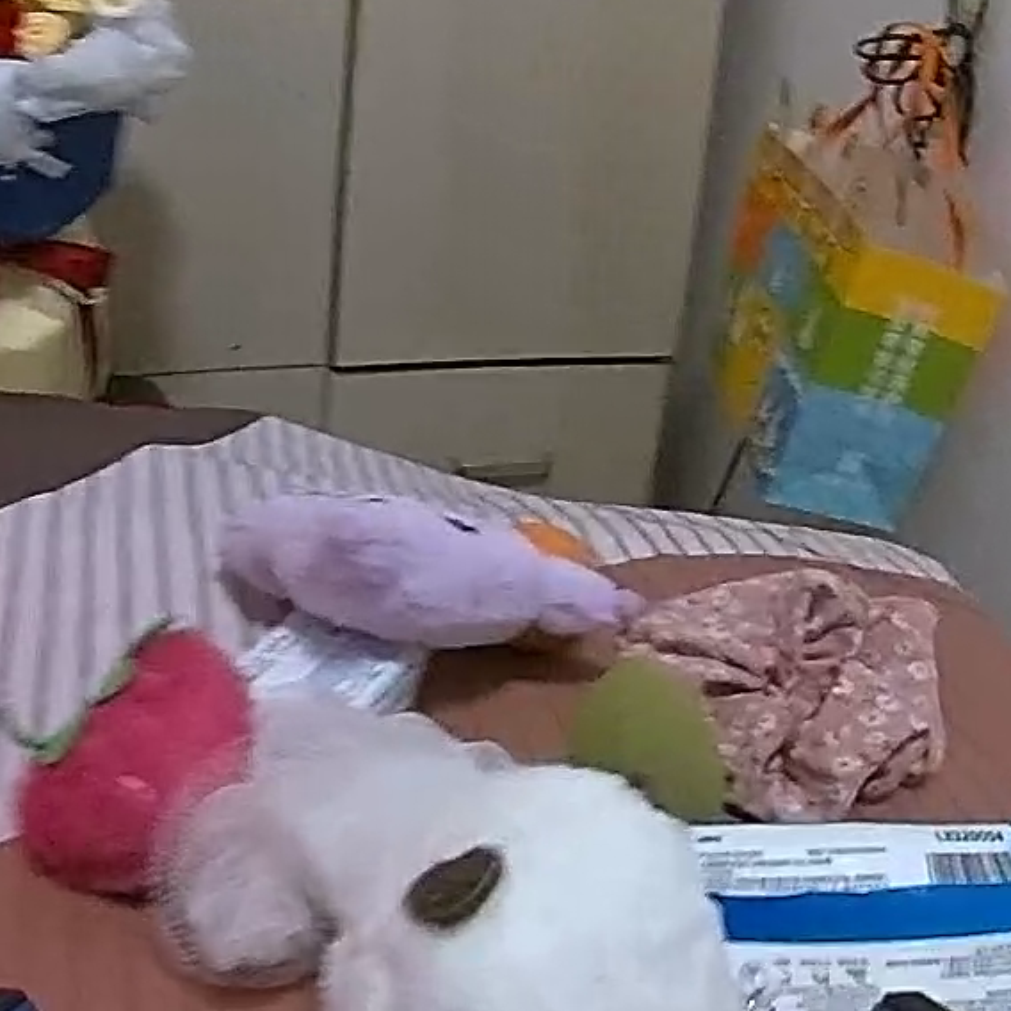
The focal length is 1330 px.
Which side of the strawberry plush at (x=155, y=741), right or left from the camera's view, is farther from the purple plush at (x=412, y=572) for a hand to reach in?
left
If the white plush at (x=581, y=1006) stays put and the purple plush at (x=412, y=572) is nudged sideways toward it, is the purple plush at (x=412, y=572) nudged right or left?
right
For an observer opposite the camera and looking at it, does the strawberry plush at (x=155, y=741) appear to the right of the white plush at (x=581, y=1006)?
yes
If the gripper traveled in a straight line from the camera to each object, which trip would be shorter, the purple plush at (x=412, y=572) or the white plush at (x=581, y=1006)?
the white plush
